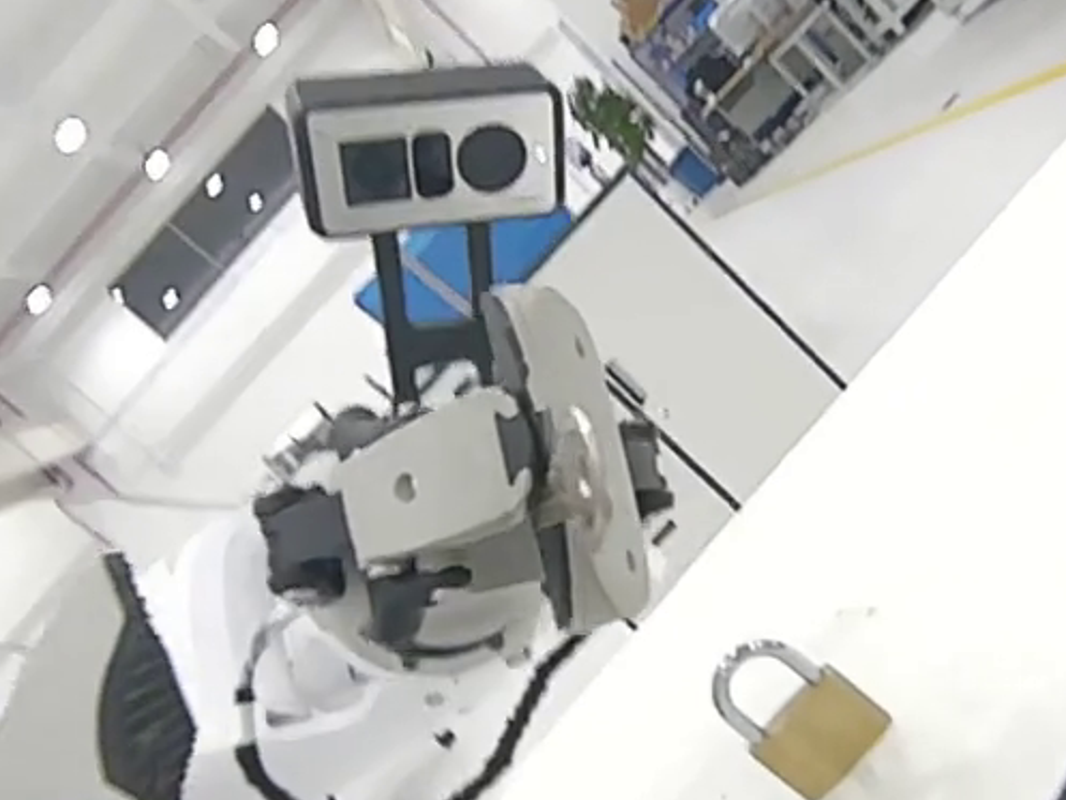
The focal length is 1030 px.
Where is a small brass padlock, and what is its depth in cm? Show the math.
Position in the image: (826, 726)
Endpoints: (753, 757), (826, 670)
Span in pixels = √((826 - 753)² + (757 - 670)²) = 114 px
Physical span ≈ 4.3 cm
Distance from the camera = focal length · physical span / span in pixels = 1030 · 4.3 / 114 = 38.9 cm
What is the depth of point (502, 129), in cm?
25.6
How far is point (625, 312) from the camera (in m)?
2.412
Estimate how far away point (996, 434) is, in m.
0.459
